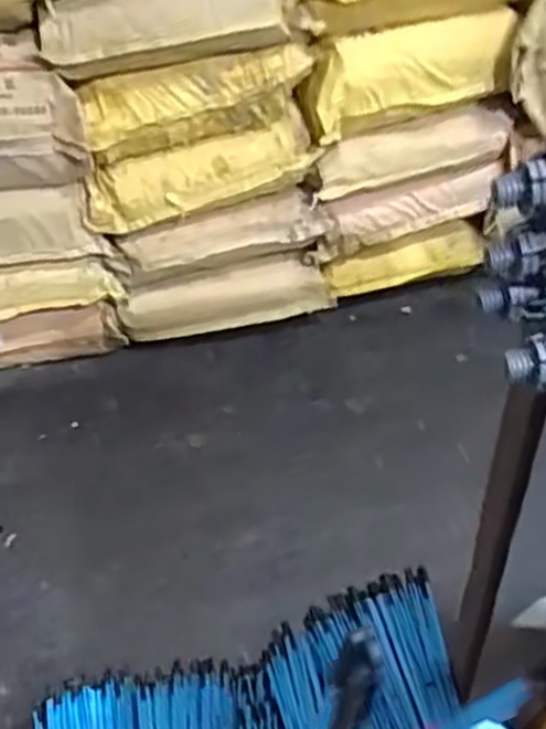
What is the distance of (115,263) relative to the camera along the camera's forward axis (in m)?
1.44

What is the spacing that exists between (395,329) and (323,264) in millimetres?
191

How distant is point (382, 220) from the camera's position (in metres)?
1.49

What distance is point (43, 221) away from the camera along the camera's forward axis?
136.1 cm

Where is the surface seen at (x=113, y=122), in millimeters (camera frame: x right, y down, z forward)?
(-266, -401, 1317)

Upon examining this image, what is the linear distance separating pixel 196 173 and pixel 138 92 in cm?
15.8

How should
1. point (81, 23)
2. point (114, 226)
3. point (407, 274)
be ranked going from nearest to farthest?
point (81, 23) < point (114, 226) < point (407, 274)

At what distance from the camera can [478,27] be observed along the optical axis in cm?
130.0

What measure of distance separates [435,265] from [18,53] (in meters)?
0.84

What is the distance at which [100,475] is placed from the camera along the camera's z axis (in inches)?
52.19

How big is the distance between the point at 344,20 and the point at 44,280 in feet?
2.23

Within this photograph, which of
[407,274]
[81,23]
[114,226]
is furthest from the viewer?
[407,274]

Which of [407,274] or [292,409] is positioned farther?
[407,274]

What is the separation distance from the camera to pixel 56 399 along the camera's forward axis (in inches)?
58.32

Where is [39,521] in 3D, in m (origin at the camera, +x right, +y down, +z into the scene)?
(-0.386, 0.261, 1.250)

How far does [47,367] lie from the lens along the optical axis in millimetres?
1520

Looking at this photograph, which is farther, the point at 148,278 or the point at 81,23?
the point at 148,278

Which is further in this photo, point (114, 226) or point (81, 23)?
point (114, 226)

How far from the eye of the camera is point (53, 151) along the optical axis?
1.30 metres

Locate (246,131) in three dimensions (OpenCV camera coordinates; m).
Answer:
(-0.045, -0.400, 1.365)

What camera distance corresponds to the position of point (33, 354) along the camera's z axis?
1.50m

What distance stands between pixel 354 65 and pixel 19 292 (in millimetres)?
707

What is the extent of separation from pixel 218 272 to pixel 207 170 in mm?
210
